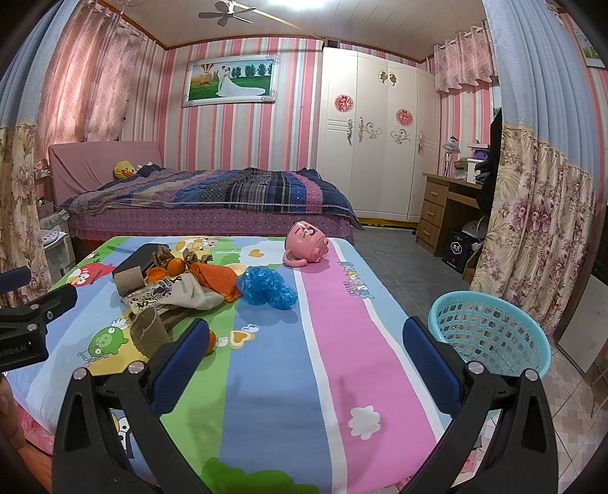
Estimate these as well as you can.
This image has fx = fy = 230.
Input: How far back from the lens is point (124, 153)?
A: 3.78 metres B: 1.90 metres
Output: B
Input: distance point (219, 110) and point (401, 182)
A: 2.56 metres B: 5.19 metres
Output: A
Input: Report the point-to-point distance between point (273, 158) and point (227, 395).
A: 4.43 metres B: 3.09 metres
Output: B
Input: how far is point (222, 199) from point (124, 153) in real life
A: 1.94 metres B: 3.96 metres C: 0.95 metres D: 0.47 metres
Output: A
